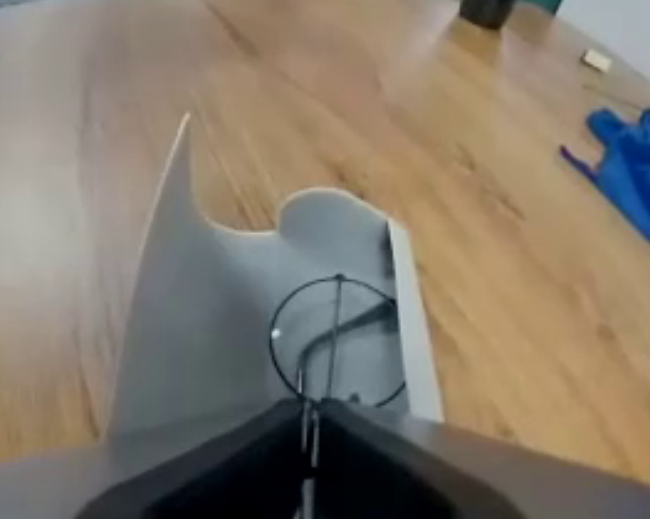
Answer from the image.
the point at column 82, row 315 vs the point at column 223, row 97 nearer ... point at column 82, row 315
depth of the point at column 260, row 33 (cm) ... 30.2
real distance the point at column 82, row 315 to the point at column 451, row 287 (cm) ... 16.3
farther object (the point at column 451, row 287 | the point at column 18, row 441) ... point at column 451, row 287
the point at column 223, row 97–the point at column 18, row 441 distance (cm) ... 22.2
straight-line distance the point at column 589, row 161 to the point at column 512, row 112 (cm) ... 7.9
measured depth of the point at column 512, row 112 (cm) ... 29.7
